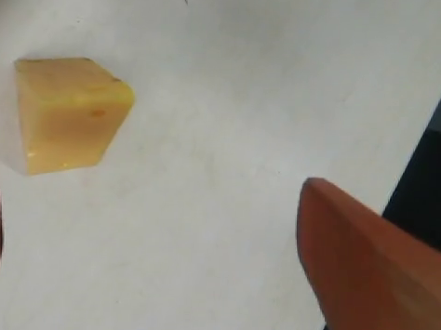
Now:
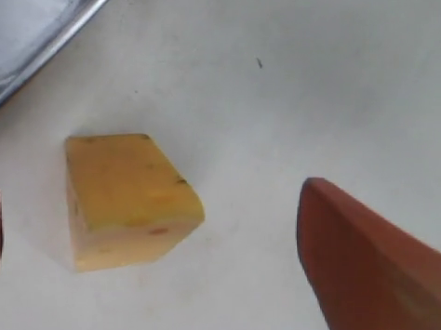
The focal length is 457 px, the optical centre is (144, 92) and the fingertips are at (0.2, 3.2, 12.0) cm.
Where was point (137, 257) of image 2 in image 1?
[80, 153]
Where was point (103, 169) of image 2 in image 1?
[51, 75]
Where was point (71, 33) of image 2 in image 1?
out of view
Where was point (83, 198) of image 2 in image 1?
[33, 87]
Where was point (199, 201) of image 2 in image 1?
[131, 90]
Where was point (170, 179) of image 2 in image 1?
[107, 79]
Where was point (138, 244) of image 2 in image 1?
[80, 129]
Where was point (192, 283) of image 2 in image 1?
[127, 183]
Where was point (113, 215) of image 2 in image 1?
[60, 97]
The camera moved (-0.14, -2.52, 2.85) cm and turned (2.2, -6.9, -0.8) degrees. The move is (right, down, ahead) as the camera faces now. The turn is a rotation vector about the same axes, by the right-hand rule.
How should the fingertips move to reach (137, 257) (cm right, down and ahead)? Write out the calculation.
In image 1: (80, 153)
Lens distortion: small
With the camera's turn undone = (80, 153) rotated by (-2.2, 6.9, 0.8) degrees = (134, 170)
Parallax in y = 170 - 257 = -87 px
Pixels from centre = 170 - 92 = 78 px
Depth = (focal length * move down - pixels from centre * move ahead) / parallax = (457 * (-2.52) - 78 * 2.85) / (-87) = (-1151.64 - 222.3) / (-87) = -1373.94 / (-87) = 15.8 cm
Right of the camera = (x - centre x) * depth / focal length = (137 - 144) * 15.8 / 457 = -0.2 cm
Down from the camera = (y - centre y) * depth / focal length = (257 - 92) * 15.8 / 457 = 5.7 cm
From the fingertips = (right, down, depth) - fingertips = (-0.2, 5.7, 15.8) - (0.2, 3.2, 12.0) = (-0.4, 2.5, 3.8) cm
Is that point where the fingertips would close? no
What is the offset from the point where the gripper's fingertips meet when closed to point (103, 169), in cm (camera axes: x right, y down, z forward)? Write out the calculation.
In image 1: (51, 75)
Lens distortion: small
With the camera's turn undone = (51, 75) rotated by (-2.2, 6.9, 0.8) degrees = (107, 92)
Parallax in y = 92 - 169 = -77 px
Pixels from centre = 92 - 92 = 0 px
Depth = (focal length * move down - pixels from centre * move ahead) / parallax = (457 * (-2.52) - 0 * 2.85) / (-77) = (-1151.64 - 0) / (-77) = -1151.64 / (-77) = 15.0 cm
Right of the camera = (x - centre x) * depth / focal length = (103 - 144) * 15.0 / 457 = -1.3 cm
Down from the camera = (y - centre y) * depth / focal length = (169 - 92) * 15.0 / 457 = 2.5 cm
From the fingertips = (right, down, depth) - fingertips = (-1.3, 2.5, 15.0) - (0.2, 3.2, 12.0) = (-1.5, -0.7, 3.0) cm
Is that point where the fingertips would close? no
